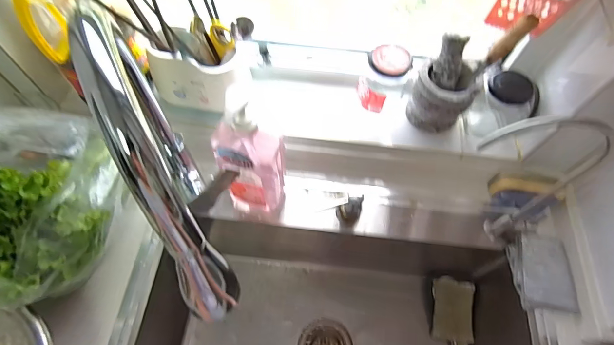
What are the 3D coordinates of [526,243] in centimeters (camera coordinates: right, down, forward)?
(37.5, 12.2, 62.0)

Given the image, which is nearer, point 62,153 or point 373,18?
point 62,153

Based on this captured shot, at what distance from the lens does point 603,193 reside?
584 mm

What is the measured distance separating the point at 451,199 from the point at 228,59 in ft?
1.932

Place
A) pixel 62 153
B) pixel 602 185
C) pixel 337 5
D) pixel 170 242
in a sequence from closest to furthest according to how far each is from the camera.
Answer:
pixel 170 242 → pixel 62 153 → pixel 602 185 → pixel 337 5

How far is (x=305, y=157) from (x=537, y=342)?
2.089ft

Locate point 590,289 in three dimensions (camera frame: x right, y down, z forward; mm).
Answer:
(442, 182, 566)

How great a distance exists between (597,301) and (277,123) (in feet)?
2.064

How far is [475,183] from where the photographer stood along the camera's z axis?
31.65 inches

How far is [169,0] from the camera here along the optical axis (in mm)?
675

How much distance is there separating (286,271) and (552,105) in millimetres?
590

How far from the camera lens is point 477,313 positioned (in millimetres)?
741

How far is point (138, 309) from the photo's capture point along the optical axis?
0.573 metres

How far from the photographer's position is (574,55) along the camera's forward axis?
23.64 inches

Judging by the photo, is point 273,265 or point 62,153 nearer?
point 62,153

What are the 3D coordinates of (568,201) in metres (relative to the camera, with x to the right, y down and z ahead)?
(0.449, 0.050, 0.623)

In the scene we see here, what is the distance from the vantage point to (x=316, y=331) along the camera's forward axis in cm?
77.4

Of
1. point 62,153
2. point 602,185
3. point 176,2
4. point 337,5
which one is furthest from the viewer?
point 337,5

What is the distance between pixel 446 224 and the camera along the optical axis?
0.863 metres

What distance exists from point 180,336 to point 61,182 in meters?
0.412

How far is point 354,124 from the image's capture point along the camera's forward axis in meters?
0.806

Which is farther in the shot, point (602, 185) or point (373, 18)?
point (373, 18)

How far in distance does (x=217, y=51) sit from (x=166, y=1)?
172 mm
